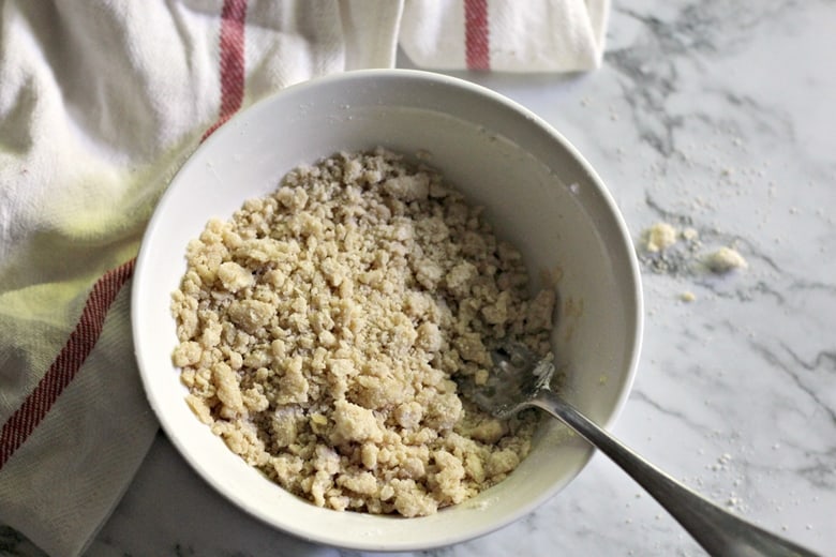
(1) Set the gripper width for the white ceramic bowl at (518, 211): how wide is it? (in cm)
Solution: approximately 16.2 centimeters
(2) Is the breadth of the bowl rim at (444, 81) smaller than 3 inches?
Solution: no
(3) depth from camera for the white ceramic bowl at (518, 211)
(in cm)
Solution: approximately 48.3 centimeters
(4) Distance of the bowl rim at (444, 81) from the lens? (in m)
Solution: approximately 0.460 meters
